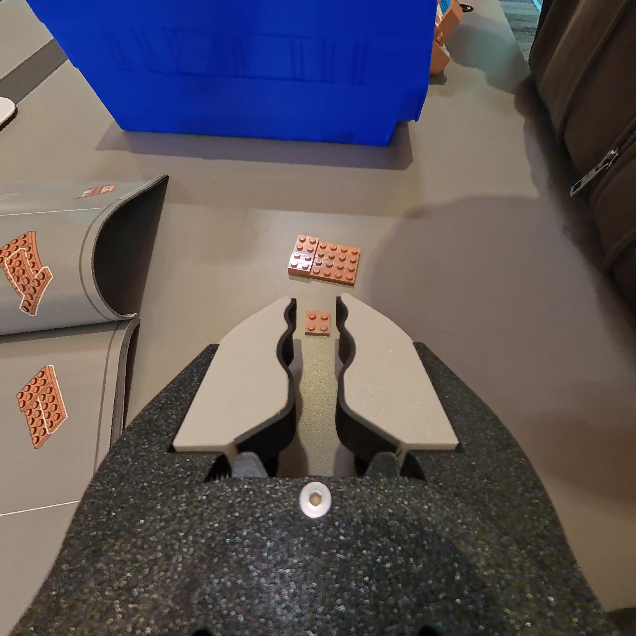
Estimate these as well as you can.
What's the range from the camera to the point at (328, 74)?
8.2 in.

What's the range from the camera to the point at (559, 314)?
7.2 in.

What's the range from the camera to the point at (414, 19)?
6.9 in.

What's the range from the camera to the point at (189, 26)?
7.3 in.

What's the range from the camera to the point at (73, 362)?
5.9 in.

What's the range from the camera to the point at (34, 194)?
7.6 in.

